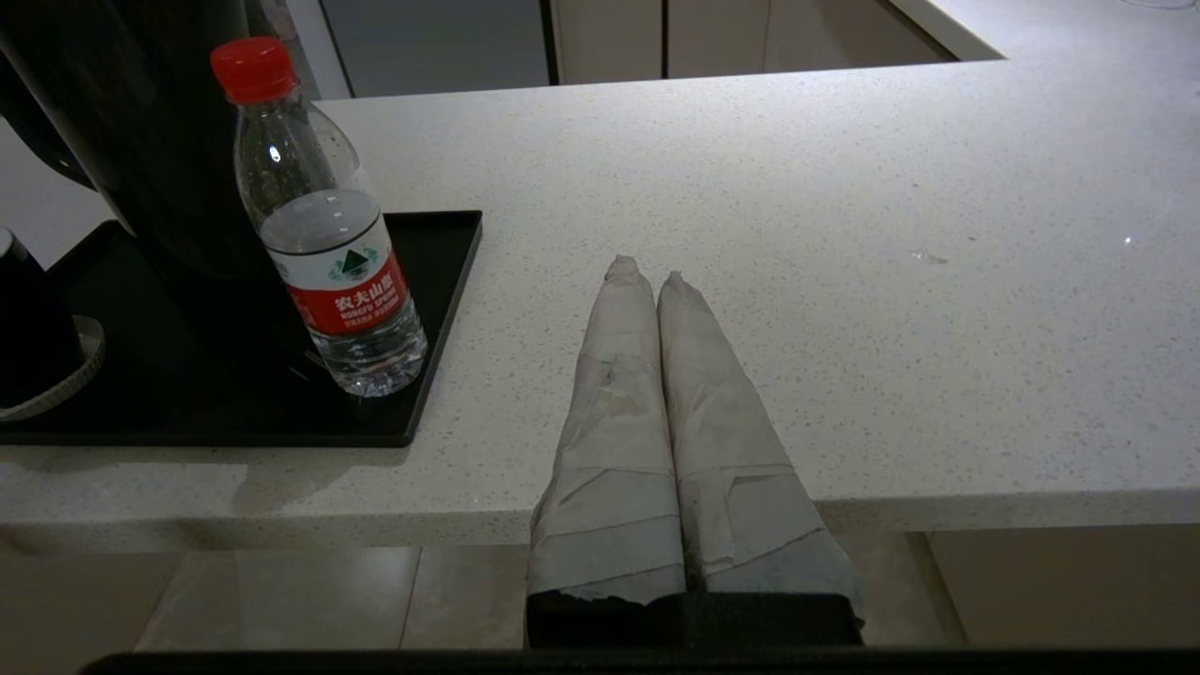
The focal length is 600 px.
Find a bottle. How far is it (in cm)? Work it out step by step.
Position in the image: (310, 202)
Opposite edges: (240, 40), (391, 392)
Span in pixels = √((391 - 240)² + (392 - 40)²) = 383 px
True span ≈ 20.8 cm
Depth = focal length · true span / span in pixels = 600 · 20.8 / 383 = 32.6 cm
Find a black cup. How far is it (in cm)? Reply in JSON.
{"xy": [39, 340], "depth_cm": 38.2}
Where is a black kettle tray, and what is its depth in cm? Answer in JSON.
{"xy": [172, 395], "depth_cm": 40.4}
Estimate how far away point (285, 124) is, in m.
0.285
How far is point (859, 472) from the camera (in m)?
0.336
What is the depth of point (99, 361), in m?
0.421
